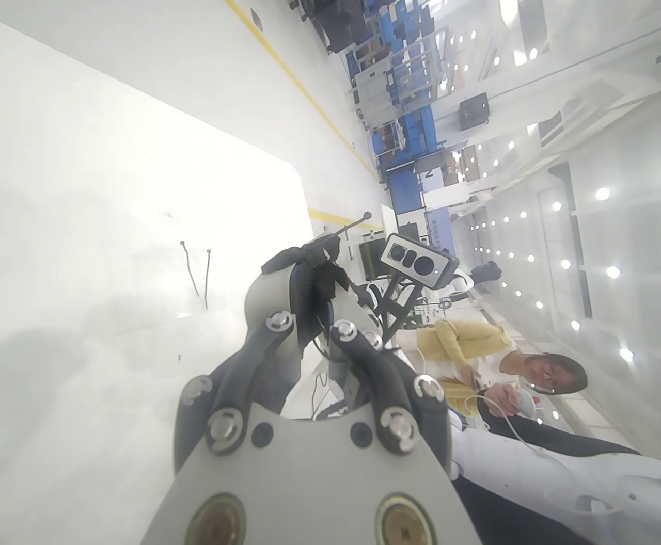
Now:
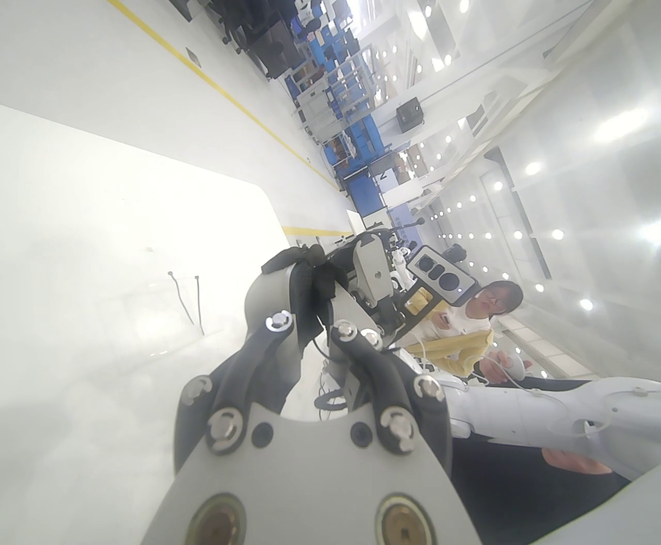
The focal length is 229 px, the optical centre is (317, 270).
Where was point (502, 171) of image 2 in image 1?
[565, 191]
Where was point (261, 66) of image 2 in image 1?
[323, 38]
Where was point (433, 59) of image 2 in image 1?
[515, 51]
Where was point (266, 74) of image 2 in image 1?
[328, 47]
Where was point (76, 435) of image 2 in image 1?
[68, 381]
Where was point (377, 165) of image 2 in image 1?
[425, 161]
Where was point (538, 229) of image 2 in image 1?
[591, 262]
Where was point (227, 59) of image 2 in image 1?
[291, 25]
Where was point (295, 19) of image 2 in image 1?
out of view
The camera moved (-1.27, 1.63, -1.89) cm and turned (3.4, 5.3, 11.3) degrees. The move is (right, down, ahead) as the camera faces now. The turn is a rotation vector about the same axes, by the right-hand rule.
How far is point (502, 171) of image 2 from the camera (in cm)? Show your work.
In image 1: (565, 191)
Lens distortion: small
Without the rotation = (565, 191) rotated by (-3.4, -5.3, -11.3) degrees = (502, 172)
Disparity in y = 172 - 171 = 1 px, too small to triangulate
Estimated depth ≈ 819.5 cm
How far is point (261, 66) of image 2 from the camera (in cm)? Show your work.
In image 1: (323, 38)
Lens distortion: small
Without the rotation = (323, 38) rotated by (-3.4, -5.3, -11.3) degrees = (260, 67)
Disparity in x = 260 - 261 = -1 px, too small to triangulate
Estimated depth ≈ 377.8 cm
